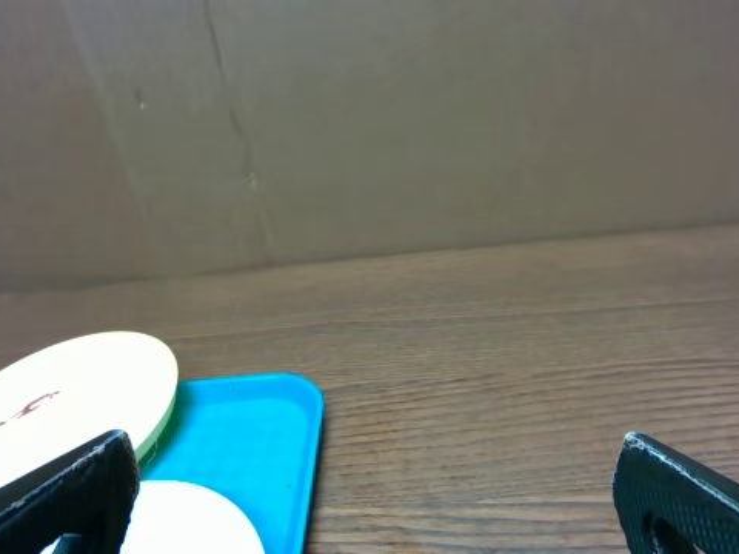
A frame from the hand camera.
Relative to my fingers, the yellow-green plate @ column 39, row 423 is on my left.
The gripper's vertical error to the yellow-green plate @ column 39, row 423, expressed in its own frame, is 199 mm down.
